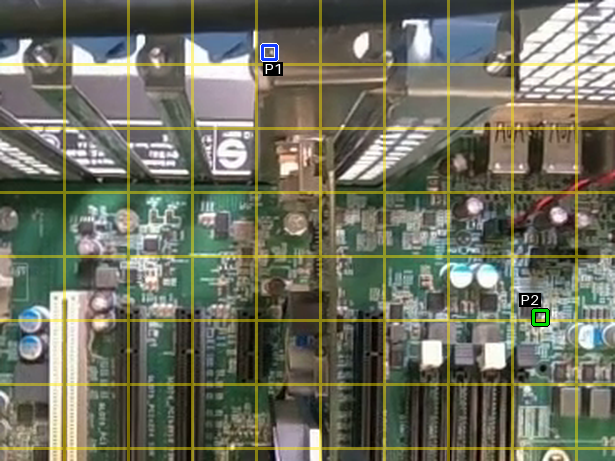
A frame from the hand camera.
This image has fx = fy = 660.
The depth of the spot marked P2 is 23 cm.
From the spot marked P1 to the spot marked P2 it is 16 cm.
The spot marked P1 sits 12 cm from the camera.
